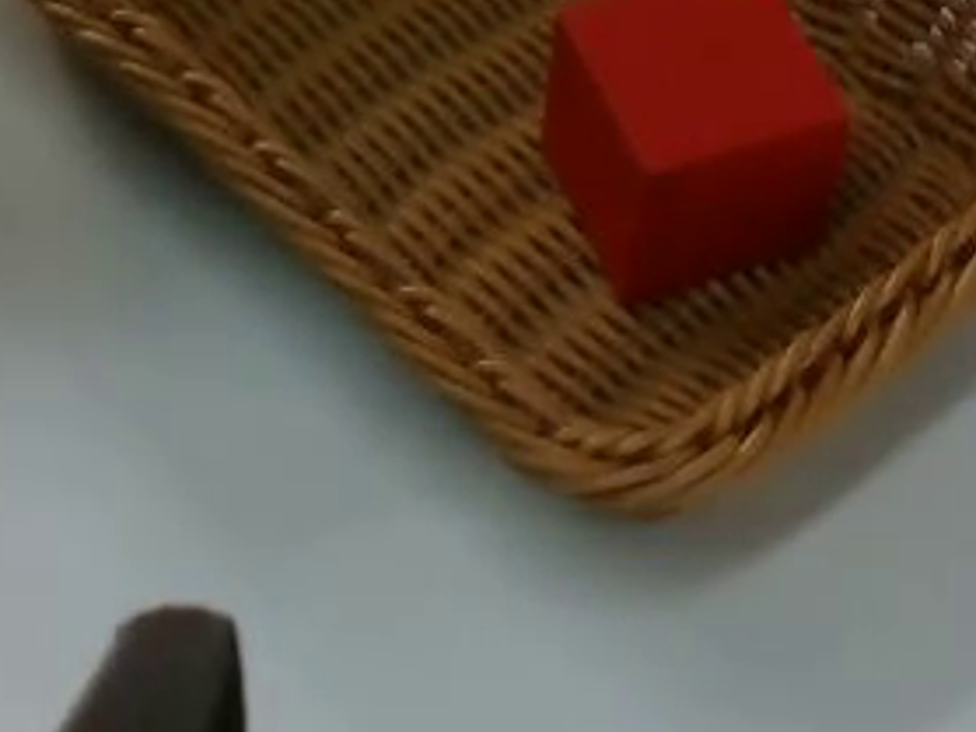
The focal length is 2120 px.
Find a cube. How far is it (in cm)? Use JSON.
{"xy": [694, 120], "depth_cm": 44.6}
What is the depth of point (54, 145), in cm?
52.5
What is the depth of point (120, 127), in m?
0.53
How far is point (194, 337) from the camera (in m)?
0.49
